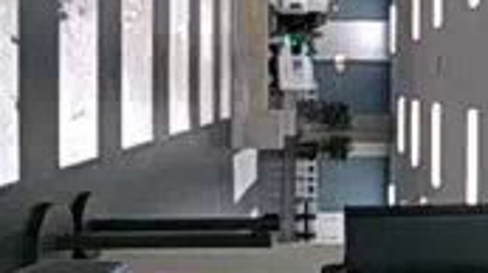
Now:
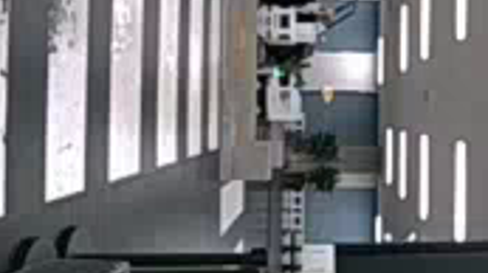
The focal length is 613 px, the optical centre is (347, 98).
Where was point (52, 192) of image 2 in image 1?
[66, 158]
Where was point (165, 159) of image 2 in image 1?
[177, 127]
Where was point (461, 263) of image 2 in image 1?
[472, 225]
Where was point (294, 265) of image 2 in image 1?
[308, 233]
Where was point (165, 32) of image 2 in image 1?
[175, 0]
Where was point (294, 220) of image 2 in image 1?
[308, 189]
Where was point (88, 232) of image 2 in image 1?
[103, 198]
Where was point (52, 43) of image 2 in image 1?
[62, 10]
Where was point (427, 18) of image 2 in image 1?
out of view
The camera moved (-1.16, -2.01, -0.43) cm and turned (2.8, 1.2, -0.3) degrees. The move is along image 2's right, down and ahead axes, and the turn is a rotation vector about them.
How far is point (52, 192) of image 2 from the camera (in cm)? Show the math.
Match in image 1: (66, 158)
Lens distortion: small
Without the rotation = (66, 158) rotated by (-2.8, -1.2, 0.3) degrees = (48, 188)
Shift in x = 48 - 52 = -4 px, too small to triangulate
Estimated depth: about 257.0 cm
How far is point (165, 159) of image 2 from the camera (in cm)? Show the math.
Match in image 1: (177, 127)
Lens distortion: small
Without the rotation = (177, 127) rotated by (-2.8, -1.2, 0.3) degrees = (162, 156)
Shift in x = 162 - 165 = -3 px, too small to triangulate
Estimated depth: about 442.3 cm
